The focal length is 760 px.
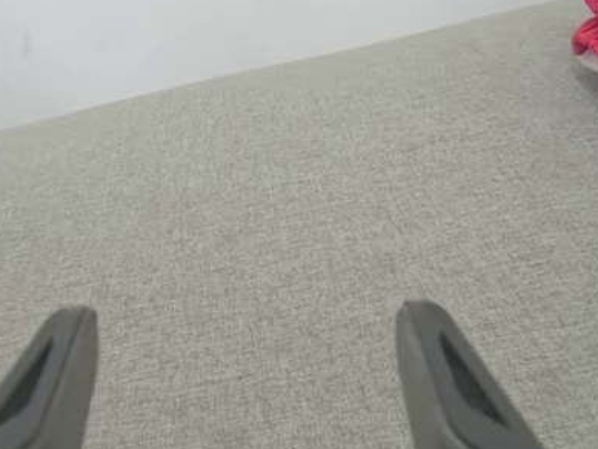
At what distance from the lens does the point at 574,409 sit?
0.182 m

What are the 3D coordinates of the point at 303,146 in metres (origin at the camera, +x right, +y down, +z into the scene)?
(0.001, -0.031, 0.315)

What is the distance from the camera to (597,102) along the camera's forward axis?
1.003 feet

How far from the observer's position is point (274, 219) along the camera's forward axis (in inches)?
10.68

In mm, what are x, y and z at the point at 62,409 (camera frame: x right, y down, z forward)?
(-29, 23, 91)

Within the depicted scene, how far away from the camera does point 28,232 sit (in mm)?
293

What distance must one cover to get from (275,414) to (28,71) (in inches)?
17.97

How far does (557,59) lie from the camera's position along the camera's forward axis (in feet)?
1.154

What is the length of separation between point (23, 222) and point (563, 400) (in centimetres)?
21.6

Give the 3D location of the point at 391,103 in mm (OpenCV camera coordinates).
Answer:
(40, -52, 340)

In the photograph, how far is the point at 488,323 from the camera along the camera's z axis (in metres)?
0.211

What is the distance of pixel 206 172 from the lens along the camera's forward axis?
31.1cm

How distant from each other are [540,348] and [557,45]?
209mm

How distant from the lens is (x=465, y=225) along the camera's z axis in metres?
0.250

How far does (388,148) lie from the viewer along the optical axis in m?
0.302

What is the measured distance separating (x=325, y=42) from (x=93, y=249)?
0.353m
